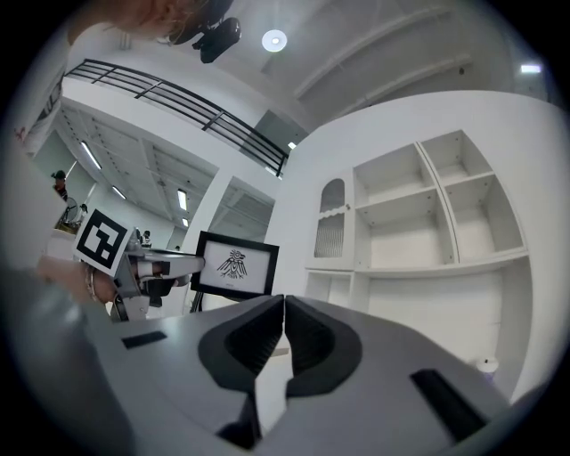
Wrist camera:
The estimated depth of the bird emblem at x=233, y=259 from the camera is 231 mm.
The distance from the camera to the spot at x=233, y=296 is 217 mm.
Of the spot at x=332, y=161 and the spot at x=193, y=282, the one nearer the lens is the spot at x=193, y=282.
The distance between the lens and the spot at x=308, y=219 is 1317 mm.
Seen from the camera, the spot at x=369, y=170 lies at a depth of 742 mm.
